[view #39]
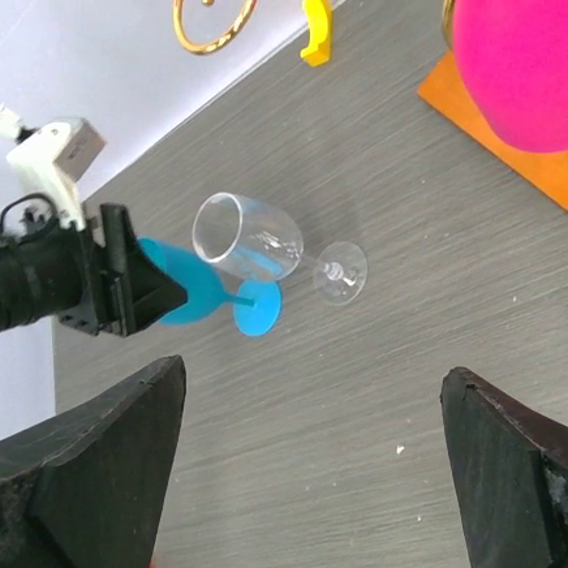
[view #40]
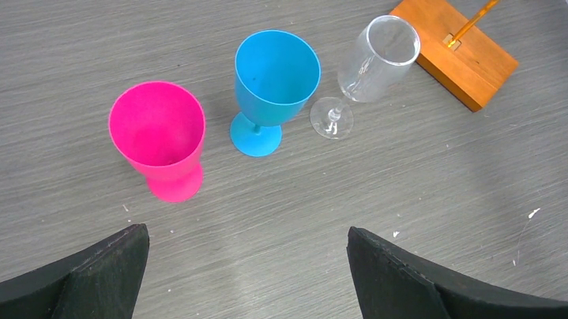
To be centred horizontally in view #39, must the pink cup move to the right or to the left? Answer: Left.
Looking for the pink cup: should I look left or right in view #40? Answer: Left.
